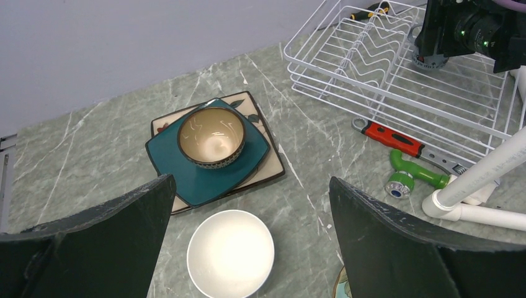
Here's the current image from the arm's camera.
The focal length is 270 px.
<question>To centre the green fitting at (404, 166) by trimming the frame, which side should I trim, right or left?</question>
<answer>Left.</answer>
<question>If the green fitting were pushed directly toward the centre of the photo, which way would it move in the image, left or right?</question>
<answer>Left.</answer>
